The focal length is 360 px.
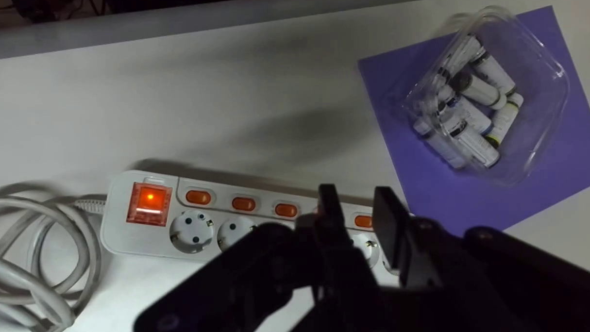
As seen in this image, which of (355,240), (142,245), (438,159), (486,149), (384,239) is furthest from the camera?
(438,159)

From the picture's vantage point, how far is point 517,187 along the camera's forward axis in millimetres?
471

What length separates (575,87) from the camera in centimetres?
51.6

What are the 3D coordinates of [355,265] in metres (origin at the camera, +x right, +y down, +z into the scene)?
(0.016, 0.027, 0.096)

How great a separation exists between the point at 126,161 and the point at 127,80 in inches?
3.17

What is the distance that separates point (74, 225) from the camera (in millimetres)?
307

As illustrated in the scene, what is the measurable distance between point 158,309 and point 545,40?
615 millimetres

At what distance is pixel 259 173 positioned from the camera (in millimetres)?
379

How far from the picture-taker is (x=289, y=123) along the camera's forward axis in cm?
39.4

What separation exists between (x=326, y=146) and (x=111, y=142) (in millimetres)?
220

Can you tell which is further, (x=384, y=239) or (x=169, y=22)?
(x=169, y=22)

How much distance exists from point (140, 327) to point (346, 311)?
4.5 cm

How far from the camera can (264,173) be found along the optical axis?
380mm

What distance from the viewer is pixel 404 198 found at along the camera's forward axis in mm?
424

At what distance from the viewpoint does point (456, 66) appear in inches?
16.86

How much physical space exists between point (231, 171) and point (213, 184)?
42 mm

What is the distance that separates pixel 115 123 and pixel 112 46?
0.077 m

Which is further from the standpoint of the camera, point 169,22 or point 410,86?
point 410,86

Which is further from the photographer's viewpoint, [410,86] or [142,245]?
[410,86]

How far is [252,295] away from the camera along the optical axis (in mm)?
105

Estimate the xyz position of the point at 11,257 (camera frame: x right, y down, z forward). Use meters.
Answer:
(-0.247, 0.080, 0.309)

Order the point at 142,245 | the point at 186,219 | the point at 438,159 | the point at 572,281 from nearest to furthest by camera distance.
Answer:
the point at 572,281
the point at 142,245
the point at 186,219
the point at 438,159

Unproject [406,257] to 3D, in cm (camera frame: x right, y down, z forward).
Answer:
(4.1, 3.4, 13.0)
